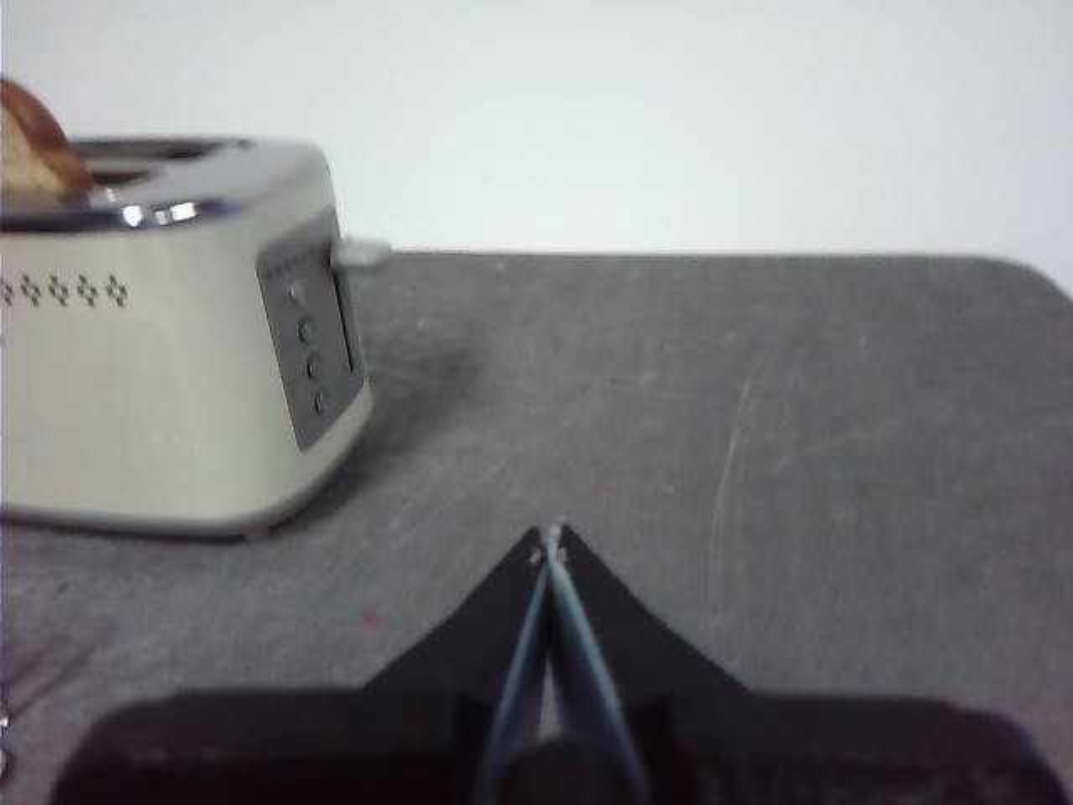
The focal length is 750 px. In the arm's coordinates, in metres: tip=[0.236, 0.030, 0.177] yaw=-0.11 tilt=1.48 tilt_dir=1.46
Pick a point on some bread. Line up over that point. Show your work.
Bread: at (42, 163)
Going straight down, the gripper lands: below the image
Error right in the image ≈ -0.225 m
Error up in the image ≈ 0.251 m
Image right, in the arm's axes = (cos(yaw), sin(yaw)) = (cos(-0.11), sin(-0.11)) = (0.994, -0.110)
Image up, in the arm's axes = (-sin(yaw), cos(yaw)) = (0.110, 0.994)
Move = error right × image right + error up × image up = -0.225 × (0.994, -0.110) + 0.251 × (0.110, 0.994) = (-0.196, 0.274) m
Target = tip + move = (0.236, 0.030) + (-0.196, 0.274) = (0.040, 0.304) m
Length of the move = √((-0.196)² + 0.274²) = 0.337 m
Lined up already (within 0.02 m)? 0.337 ≥ 0.02, so no
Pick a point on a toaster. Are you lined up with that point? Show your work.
Toaster: at (188, 386)
Going straight down, the gripper lands: below the image
Error right in the image ≈ -0.162 m
Error up in the image ≈ 0.212 m
Image right, in the arm's axes = (cos(yaw), sin(yaw)) = (cos(-0.11), sin(-0.11)) = (0.994, -0.110)
Image up, in the arm's axes = (-sin(yaw), cos(yaw)) = (0.110, 0.994)
Move = error right × image right + error up × image up = -0.162 × (0.994, -0.110) + 0.212 × (0.110, 0.994) = (-0.138, 0.229) m
Target = tip + move = (0.236, 0.030) + (-0.138, 0.229) = (0.098, 0.259) m
Length of the move = √((-0.138)² + 0.229²) = 0.267 m
Lined up (within 0.02 m)? 0.267 ≥ 0.02, so no
